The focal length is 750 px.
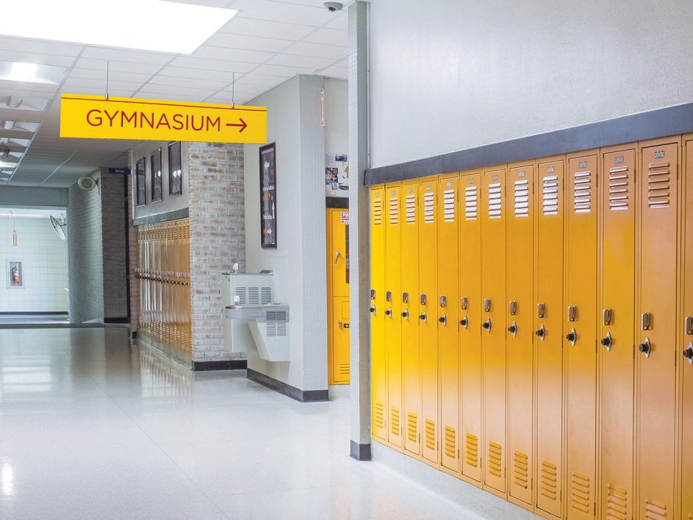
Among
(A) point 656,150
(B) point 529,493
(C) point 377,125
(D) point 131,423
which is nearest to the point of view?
(A) point 656,150

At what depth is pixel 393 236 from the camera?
205 inches

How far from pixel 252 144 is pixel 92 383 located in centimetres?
338

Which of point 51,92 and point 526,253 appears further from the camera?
point 51,92

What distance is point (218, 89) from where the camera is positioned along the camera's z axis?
327 inches

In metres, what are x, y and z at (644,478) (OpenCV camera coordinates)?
(1.28, 0.94, 3.22)

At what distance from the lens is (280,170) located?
8080 mm

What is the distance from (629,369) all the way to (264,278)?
5402mm

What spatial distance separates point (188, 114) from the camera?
6.29 m

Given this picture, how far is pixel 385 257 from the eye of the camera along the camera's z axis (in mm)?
5308

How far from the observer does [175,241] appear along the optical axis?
10.7 metres

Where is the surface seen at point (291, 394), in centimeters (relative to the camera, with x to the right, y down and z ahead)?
(-58, 141, 785)

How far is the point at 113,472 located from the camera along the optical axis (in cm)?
509

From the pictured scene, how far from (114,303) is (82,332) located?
1792 mm

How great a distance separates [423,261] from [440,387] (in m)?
0.80

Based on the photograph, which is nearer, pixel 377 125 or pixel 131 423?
pixel 377 125

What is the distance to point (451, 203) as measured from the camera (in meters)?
4.55

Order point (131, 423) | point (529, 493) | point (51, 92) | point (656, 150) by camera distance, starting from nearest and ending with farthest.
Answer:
point (656, 150), point (529, 493), point (131, 423), point (51, 92)

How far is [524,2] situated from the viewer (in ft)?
13.0

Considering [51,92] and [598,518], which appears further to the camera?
[51,92]

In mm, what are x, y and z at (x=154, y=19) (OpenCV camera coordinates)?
(-1523, -1904, 5954)

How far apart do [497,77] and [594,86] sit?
30.1 inches

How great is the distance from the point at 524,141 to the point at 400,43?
5.25 ft
